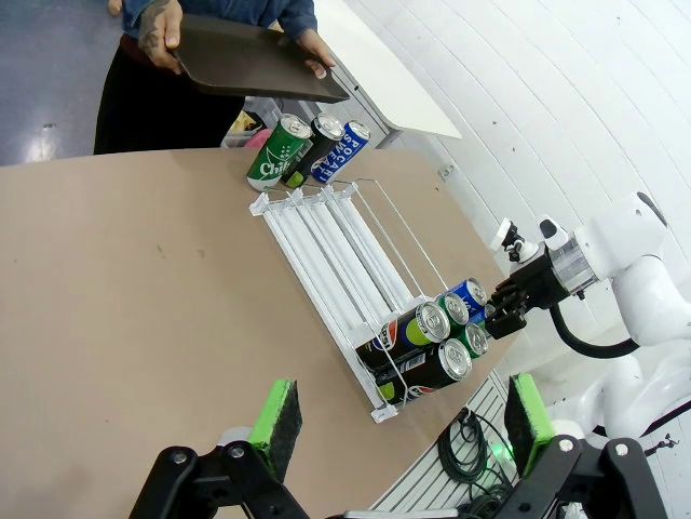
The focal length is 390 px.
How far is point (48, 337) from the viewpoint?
0.320 meters

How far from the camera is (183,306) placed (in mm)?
443

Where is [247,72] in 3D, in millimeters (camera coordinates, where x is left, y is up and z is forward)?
(155, 305, 562)

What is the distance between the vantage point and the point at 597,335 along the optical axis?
5.528 feet

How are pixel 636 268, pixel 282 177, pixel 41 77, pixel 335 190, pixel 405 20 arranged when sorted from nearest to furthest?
pixel 636 268 < pixel 282 177 < pixel 335 190 < pixel 41 77 < pixel 405 20

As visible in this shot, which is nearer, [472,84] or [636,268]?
[636,268]

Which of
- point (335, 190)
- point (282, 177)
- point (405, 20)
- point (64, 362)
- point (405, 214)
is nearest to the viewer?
point (64, 362)

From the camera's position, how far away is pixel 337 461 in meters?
0.464

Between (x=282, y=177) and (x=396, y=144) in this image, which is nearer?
(x=282, y=177)

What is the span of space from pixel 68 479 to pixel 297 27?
2.727 ft

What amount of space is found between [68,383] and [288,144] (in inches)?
16.89

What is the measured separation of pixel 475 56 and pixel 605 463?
2.216 m

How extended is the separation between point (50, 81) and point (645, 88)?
2.873m

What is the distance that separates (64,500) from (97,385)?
0.129 metres

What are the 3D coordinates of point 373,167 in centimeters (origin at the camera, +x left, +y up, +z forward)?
(-6.6, 22.5, 89.0)

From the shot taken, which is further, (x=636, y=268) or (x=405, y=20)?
(x=405, y=20)

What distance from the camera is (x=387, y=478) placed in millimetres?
492

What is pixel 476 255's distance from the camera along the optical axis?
1.007m

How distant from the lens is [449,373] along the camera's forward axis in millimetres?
461

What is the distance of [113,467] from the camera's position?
0.990 feet

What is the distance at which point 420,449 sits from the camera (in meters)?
0.555

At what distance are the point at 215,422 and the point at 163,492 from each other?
0.355 m

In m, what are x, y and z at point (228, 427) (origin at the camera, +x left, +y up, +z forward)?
(0.131, -0.184, 0.403)
